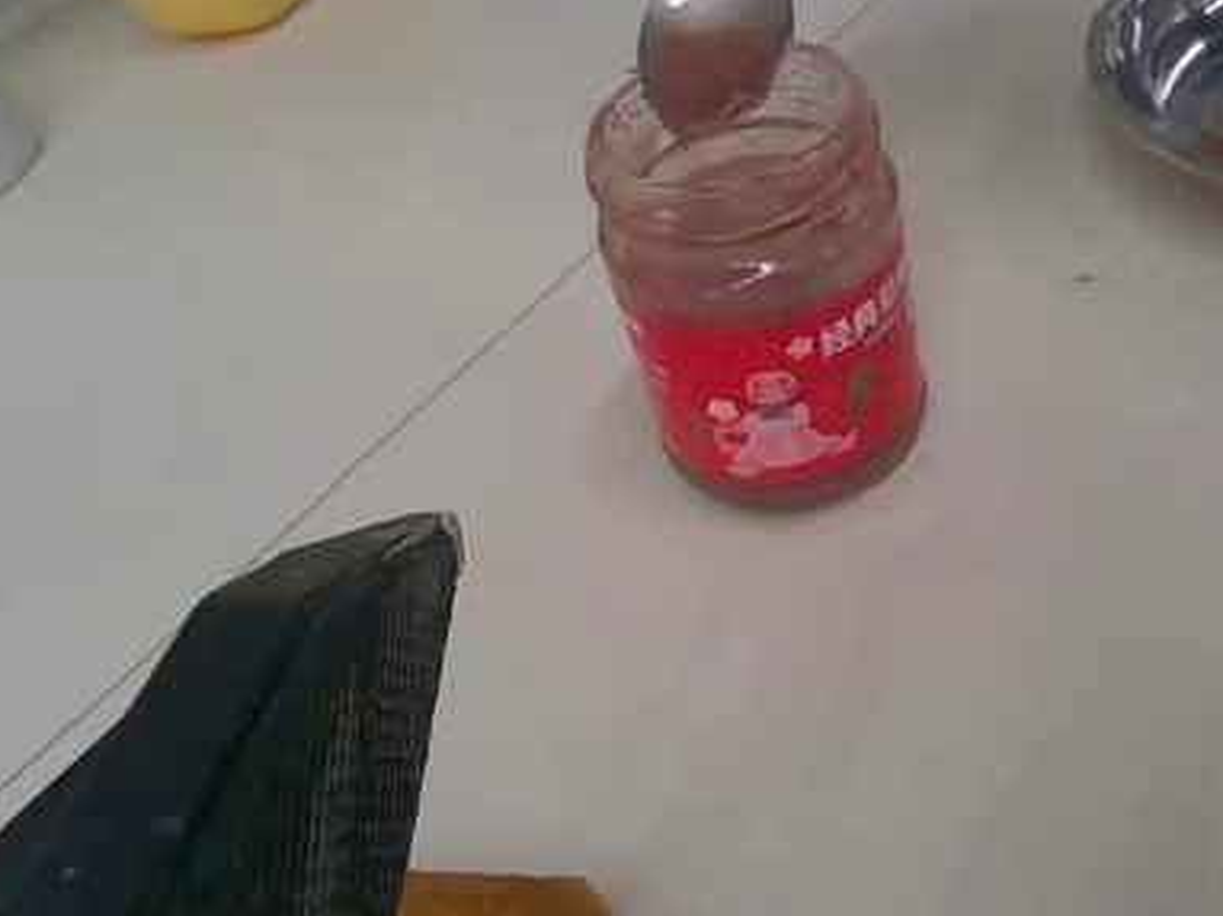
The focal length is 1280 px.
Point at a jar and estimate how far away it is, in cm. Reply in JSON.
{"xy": [750, 241], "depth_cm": 22.2}
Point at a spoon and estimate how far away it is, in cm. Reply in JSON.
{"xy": [715, 24], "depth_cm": 22.2}
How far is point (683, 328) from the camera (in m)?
0.234
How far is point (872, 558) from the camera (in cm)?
25.7
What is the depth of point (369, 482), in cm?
30.1
